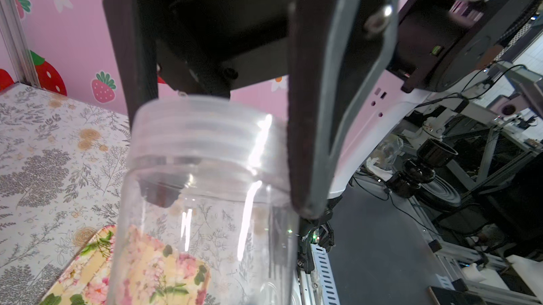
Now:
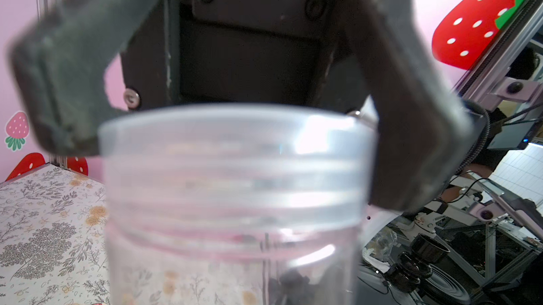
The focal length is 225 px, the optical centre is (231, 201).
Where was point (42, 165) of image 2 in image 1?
[11, 84]
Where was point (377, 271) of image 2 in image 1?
[379, 180]
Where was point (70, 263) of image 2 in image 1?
[72, 190]
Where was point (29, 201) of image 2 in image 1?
[10, 127]
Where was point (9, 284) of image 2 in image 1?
[17, 213]
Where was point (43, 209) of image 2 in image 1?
[28, 136]
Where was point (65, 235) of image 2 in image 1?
[59, 162]
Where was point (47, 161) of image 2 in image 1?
[16, 80]
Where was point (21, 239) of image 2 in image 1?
[13, 168]
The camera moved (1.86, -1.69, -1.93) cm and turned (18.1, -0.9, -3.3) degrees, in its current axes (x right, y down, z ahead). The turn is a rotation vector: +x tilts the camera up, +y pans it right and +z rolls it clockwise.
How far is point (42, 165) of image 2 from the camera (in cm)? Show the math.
In image 1: (11, 84)
Lens distortion: small, but non-square pixels can throw off triangulation
Estimated depth: about 68.1 cm
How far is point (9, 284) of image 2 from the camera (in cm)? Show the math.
In image 1: (17, 213)
Lens distortion: small, but non-square pixels can throw off triangulation
Estimated depth: about 38.7 cm
